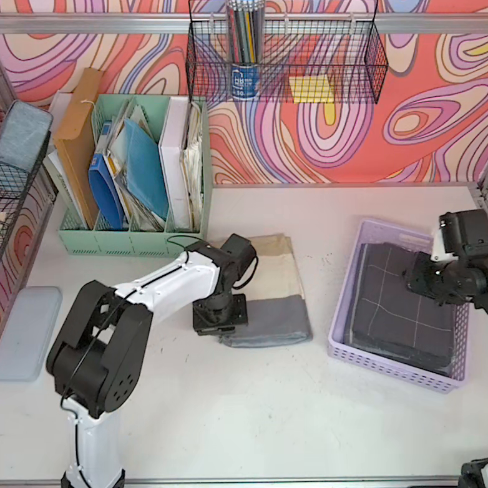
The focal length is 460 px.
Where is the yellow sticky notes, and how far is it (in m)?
(319, 87), 0.930 m
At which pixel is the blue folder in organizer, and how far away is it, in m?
(107, 191), 0.997 m
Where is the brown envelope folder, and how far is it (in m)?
(75, 138), 0.838 m
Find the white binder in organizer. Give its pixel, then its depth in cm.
(176, 125), 97.6 cm
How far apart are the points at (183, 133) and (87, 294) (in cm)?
51.3
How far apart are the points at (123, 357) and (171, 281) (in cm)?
11.9
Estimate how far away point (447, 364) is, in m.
0.88
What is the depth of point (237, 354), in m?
0.93
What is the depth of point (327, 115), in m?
1.11
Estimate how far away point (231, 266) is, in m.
0.71
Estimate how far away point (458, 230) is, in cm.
66.0
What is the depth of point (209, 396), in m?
0.90
